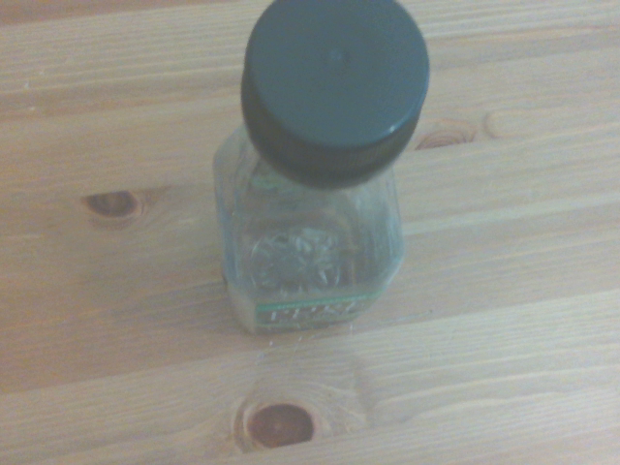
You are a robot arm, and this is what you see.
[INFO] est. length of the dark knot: 29 mm
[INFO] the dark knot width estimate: 19 mm
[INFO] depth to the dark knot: 276 mm
